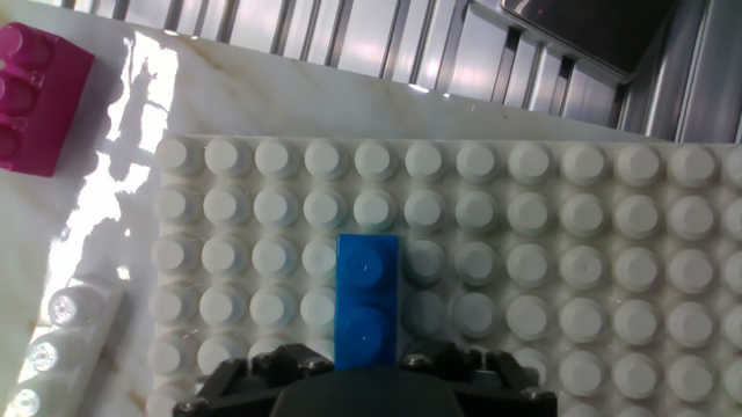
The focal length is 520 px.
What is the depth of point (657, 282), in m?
0.318
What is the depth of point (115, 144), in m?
0.375
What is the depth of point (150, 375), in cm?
36.6
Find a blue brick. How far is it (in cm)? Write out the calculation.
Location: (366, 270)
Edges: (337, 302), (397, 302)
Apparent span = 397 - 337 = 60 px
Real span ≈ 3.0 cm
Depth = focal length · real span / apparent span = 520 · 3.0 / 60 = 26.0 cm
